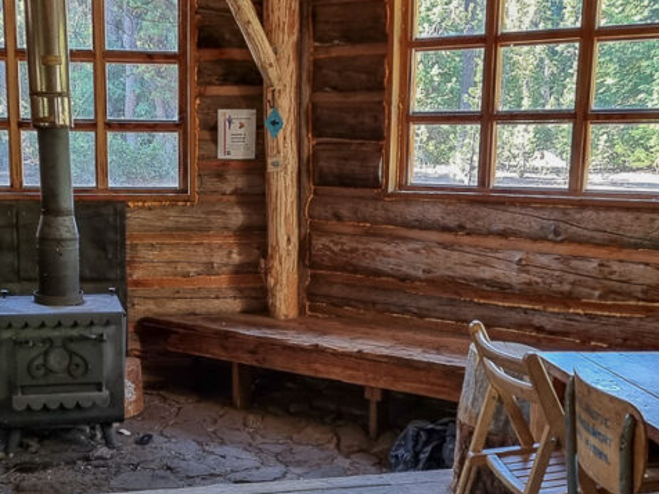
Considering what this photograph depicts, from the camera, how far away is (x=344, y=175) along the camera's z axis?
20.5 feet

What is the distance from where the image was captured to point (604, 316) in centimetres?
555

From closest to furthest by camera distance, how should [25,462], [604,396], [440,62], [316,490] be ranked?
1. [604,396]
2. [316,490]
3. [25,462]
4. [440,62]

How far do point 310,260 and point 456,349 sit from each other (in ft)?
4.75

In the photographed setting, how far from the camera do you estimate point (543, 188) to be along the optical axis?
567 cm

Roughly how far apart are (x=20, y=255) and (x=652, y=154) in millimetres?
4426

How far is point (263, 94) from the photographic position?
6259 millimetres

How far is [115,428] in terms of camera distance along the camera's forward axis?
5.60 meters

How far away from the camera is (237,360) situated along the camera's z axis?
605 cm

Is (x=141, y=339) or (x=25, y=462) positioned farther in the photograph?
(x=141, y=339)

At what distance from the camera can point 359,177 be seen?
6186 millimetres

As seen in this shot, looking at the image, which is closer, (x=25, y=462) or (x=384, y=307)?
(x=25, y=462)

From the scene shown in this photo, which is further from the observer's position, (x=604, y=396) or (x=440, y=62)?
(x=440, y=62)

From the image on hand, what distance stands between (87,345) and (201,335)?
4.48ft

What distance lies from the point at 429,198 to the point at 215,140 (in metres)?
1.72

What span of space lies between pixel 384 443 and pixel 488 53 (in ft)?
9.12

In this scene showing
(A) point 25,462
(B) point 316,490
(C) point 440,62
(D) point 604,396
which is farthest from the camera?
(C) point 440,62

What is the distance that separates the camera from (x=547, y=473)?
2.91m

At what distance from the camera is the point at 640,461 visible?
2123mm

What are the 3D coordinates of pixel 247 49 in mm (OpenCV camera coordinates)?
(-647, -1524, 6305)

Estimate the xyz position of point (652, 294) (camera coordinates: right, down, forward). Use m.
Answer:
(1.99, 0.30, 5.37)

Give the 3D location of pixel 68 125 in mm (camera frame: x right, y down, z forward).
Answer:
(-1659, -775, 5044)

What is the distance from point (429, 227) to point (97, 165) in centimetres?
256
